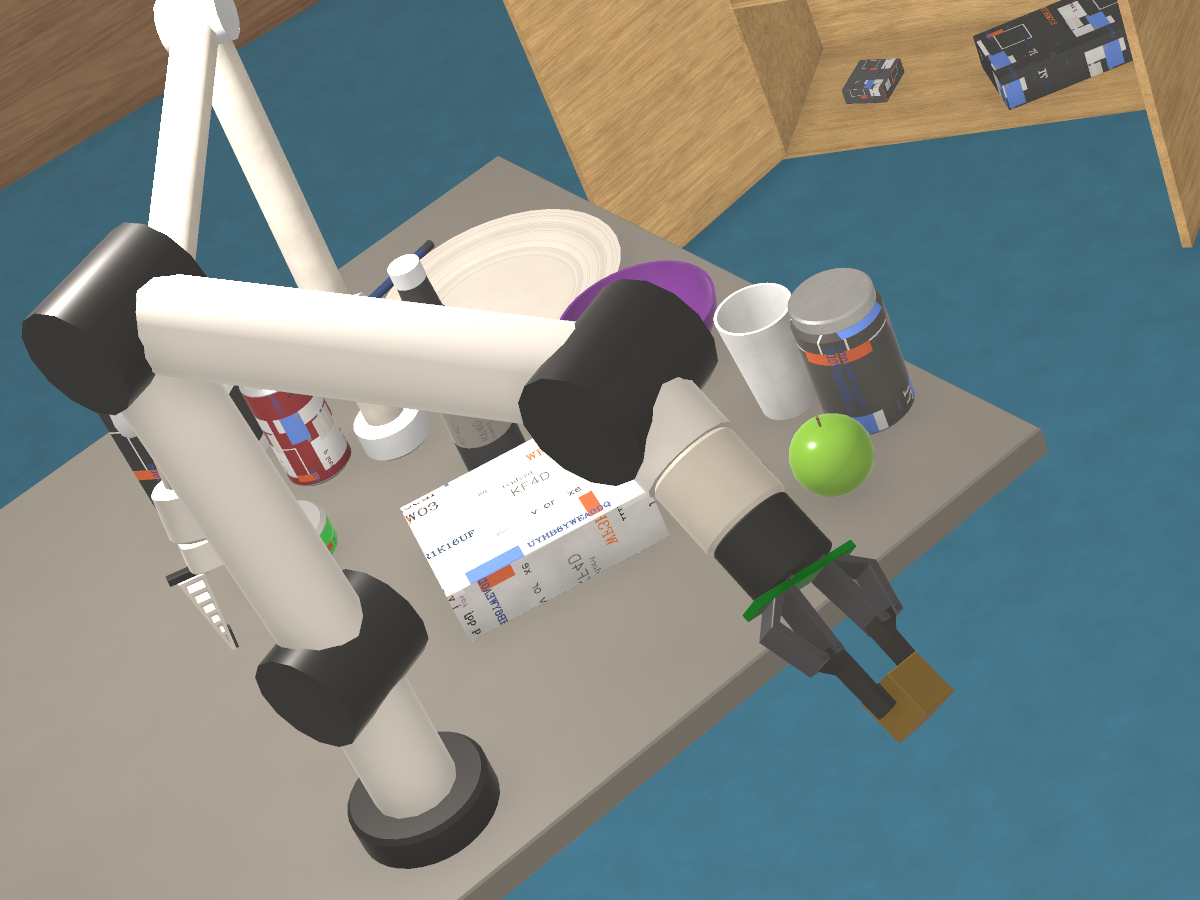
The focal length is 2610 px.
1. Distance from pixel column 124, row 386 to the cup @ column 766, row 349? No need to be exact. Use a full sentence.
A straight line from the cup @ column 766, row 349 to pixel column 124, row 386 would be 2 ft long.
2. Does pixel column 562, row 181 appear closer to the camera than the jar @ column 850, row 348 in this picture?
no
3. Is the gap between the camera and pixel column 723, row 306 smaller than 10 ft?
yes
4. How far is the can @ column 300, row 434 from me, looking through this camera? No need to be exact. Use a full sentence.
Measured from the camera, the can @ column 300, row 434 is 8 ft away.
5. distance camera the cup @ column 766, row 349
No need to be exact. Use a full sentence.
From the lens, the cup @ column 766, row 349 is about 7 ft away.
